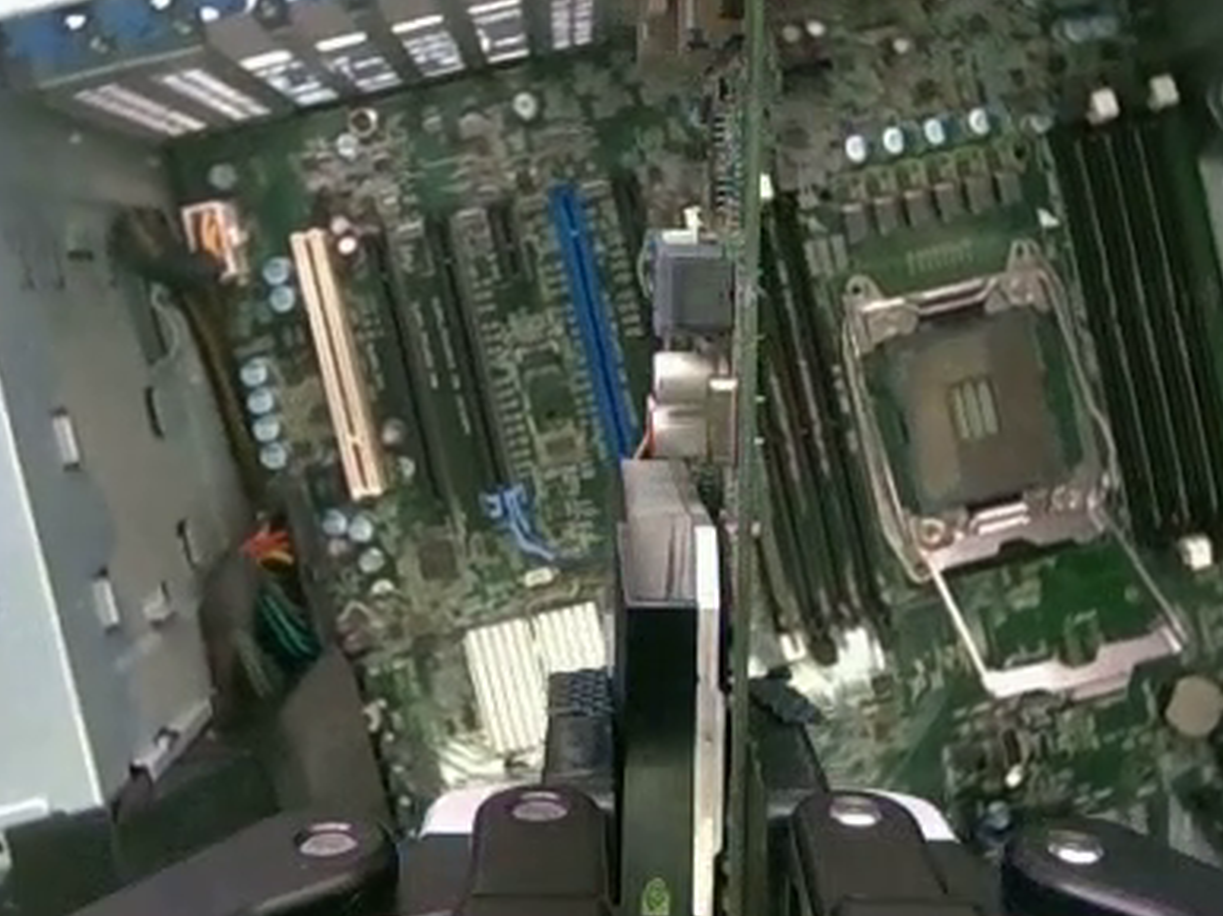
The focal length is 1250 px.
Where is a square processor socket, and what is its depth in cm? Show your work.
Position in the image: (974, 388)
Edge pixels: (948, 285), (1006, 545)
Apparent span = sqrt((1006 - 948)^2 + (545 - 285)^2) = 266 px
Actual span ≈ 8.6 cm
Distance = focal length * actual span / apparent span = 1250 * 8.6 / 266 = 40.4 cm
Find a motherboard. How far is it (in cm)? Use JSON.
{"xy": [1021, 603], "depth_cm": 41.3}
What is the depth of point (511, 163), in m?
0.406
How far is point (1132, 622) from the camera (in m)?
0.414
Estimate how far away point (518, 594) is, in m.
0.406
